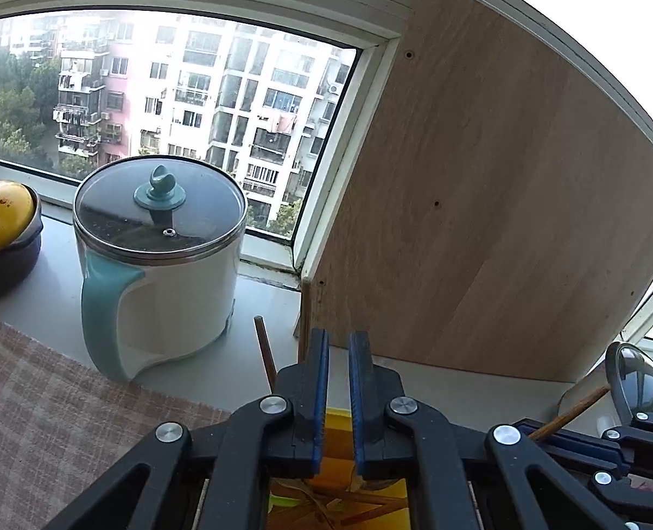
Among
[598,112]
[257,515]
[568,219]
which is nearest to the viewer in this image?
[257,515]

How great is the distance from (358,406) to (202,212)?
0.790ft

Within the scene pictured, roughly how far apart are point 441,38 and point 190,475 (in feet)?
1.077

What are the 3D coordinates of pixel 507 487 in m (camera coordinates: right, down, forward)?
(0.036, 0.045, 0.049)

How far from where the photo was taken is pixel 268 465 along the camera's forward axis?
67 millimetres

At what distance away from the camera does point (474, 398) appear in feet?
1.309

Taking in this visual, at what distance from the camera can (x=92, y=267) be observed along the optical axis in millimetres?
199

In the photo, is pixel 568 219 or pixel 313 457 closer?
pixel 313 457

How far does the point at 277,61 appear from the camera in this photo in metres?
0.334

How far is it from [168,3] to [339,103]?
240 mm

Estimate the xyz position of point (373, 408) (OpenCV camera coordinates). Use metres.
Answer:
(0.012, 0.037, 0.079)

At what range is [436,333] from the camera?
0.395 metres

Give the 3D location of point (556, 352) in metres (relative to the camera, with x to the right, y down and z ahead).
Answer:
(0.365, 0.144, 0.428)

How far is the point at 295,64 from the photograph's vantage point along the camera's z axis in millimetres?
337

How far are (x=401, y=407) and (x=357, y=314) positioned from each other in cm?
30.2

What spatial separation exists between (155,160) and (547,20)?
498mm

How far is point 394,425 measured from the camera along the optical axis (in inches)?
2.92

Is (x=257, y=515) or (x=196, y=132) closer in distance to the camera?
(x=257, y=515)

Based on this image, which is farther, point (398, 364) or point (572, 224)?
point (398, 364)

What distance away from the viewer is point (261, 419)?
73mm

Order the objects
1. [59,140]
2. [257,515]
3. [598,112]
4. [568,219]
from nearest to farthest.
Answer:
[257,515] < [598,112] < [568,219] < [59,140]

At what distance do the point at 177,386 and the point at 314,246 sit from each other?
23.4 cm

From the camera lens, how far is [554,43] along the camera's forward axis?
0.889ft
